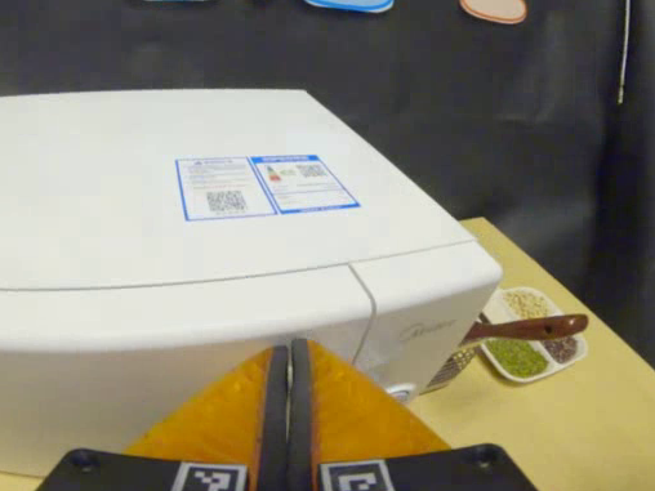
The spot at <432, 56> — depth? The range from the camera to the spot at <432, 56> is 21.9 inches.
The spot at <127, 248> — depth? The range from the camera to the spot at <127, 248> is 6.1 inches.
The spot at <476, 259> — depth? The range from the camera to the spot at <476, 259> is 7.4 inches.
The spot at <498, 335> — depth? The range from the camera to the spot at <498, 335> is 13.1 inches.
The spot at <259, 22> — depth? The range from the camera to the spot at <259, 22> is 16.9 inches.
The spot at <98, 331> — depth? The range from the camera to the spot at <98, 331> is 4.8 inches.
